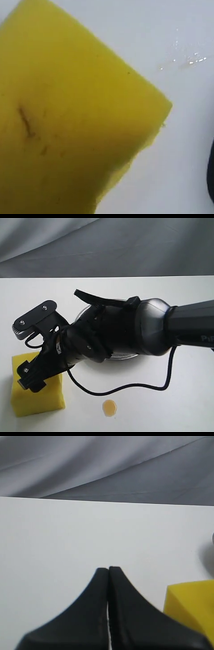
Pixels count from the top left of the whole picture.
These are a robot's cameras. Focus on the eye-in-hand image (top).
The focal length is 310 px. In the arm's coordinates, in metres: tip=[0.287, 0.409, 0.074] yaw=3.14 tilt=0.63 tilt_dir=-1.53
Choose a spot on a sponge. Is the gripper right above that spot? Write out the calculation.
Sponge: at (42, 110)
Spot straight below the gripper: (86, 172)
Offset right in the image: about -0.020 m
Offset up in the image: about 0.028 m
Image right, in the arm's axes = (cos(yaw), sin(yaw)) = (cos(3.14), sin(3.14)) = (-1.000, 0.002)
Image up, in the arm's axes = (-sin(yaw), cos(yaw)) = (-0.002, -1.000)
Move = offset right * image right + offset up * image up = -0.020 * (-1.000, 0.002) + 0.028 * (-0.002, -1.000) = (0.020, -0.028) m
Target = tip + move = (0.287, 0.409) + (0.020, -0.028) = (0.307, 0.381) m
Distance to move = sqrt(0.020^2 + (-0.028)^2) = 0.034 m
Lined up (within 0.02 m)? 0.034 >= 0.02, so no
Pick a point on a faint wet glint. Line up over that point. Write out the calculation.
Faint wet glint: at (191, 60)
Spot straight below the gripper: (86, 172)
Offset right in the image: about 0.077 m
Offset up in the image: about 0.081 m
Image right, in the arm's axes = (cos(yaw), sin(yaw)) = (cos(3.14), sin(3.14)) = (-1.000, 0.002)
Image up, in the arm's axes = (-sin(yaw), cos(yaw)) = (-0.002, -1.000)
Move = offset right * image right + offset up * image up = 0.077 * (-1.000, 0.002) + 0.081 * (-0.002, -1.000) = (-0.077, -0.081) m
Target = tip + move = (0.287, 0.409) + (-0.077, -0.081) = (0.210, 0.328) m
Distance to move = sqrt((-0.077)^2 + (-0.081)^2) = 0.112 m
Lined up to begin with (within 0.02 m)? 0.112 >= 0.02, so no
